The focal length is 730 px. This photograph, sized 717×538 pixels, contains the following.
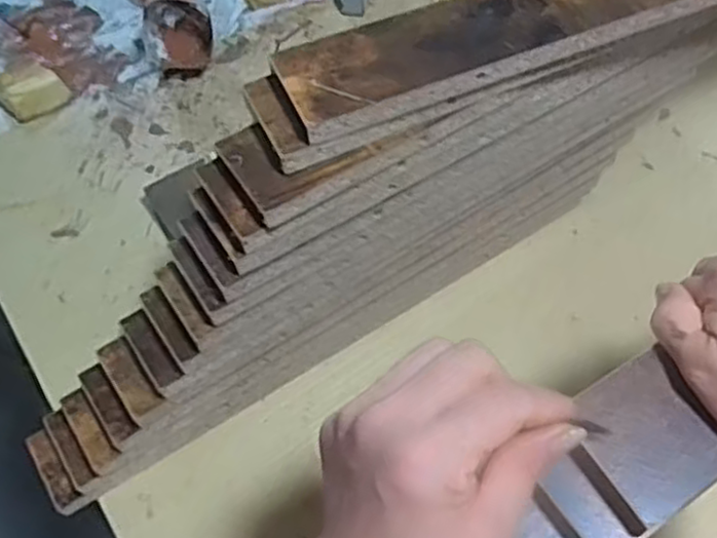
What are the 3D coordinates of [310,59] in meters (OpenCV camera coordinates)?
(-0.025, -0.118, 0.420)

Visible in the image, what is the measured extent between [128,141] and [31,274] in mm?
149

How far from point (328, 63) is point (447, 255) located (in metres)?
0.203

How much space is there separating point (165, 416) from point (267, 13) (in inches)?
18.20

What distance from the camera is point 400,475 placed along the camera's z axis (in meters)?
0.245

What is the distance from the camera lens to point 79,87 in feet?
2.484

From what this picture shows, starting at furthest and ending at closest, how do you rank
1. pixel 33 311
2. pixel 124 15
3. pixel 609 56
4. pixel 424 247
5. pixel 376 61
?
pixel 124 15, pixel 33 311, pixel 424 247, pixel 609 56, pixel 376 61

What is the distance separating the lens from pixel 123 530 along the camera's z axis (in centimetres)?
52.6

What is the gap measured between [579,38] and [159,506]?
0.418 metres

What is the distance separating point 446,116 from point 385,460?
244 millimetres

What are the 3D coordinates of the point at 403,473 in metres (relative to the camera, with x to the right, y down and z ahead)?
(0.015, 0.068, 0.244)

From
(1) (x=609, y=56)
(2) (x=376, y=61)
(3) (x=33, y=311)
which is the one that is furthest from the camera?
(3) (x=33, y=311)

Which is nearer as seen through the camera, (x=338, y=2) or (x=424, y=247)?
(x=424, y=247)

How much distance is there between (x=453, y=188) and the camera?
19.65 inches

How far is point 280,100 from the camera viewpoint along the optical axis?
1.371 ft

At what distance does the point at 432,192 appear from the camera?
48.7 cm

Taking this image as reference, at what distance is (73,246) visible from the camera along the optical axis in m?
0.651

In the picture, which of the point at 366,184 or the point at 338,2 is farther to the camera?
the point at 338,2

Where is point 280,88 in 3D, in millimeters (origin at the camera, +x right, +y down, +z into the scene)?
(-41, -100, 417)

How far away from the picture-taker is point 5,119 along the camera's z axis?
0.739 meters

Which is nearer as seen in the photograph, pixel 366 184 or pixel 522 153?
pixel 366 184

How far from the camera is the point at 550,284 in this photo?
604 mm

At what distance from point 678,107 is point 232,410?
19.78 inches
